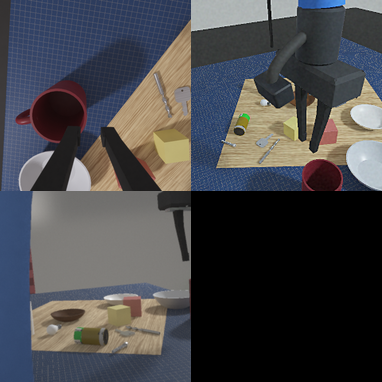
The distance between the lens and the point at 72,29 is 0.249 metres.
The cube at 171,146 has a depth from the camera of 0.261 metres.
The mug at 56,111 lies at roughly 0.272 metres from the camera.
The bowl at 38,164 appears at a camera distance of 0.286 metres.
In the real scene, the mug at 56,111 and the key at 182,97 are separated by 0.232 metres, point to point.
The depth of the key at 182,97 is 0.284 metres.
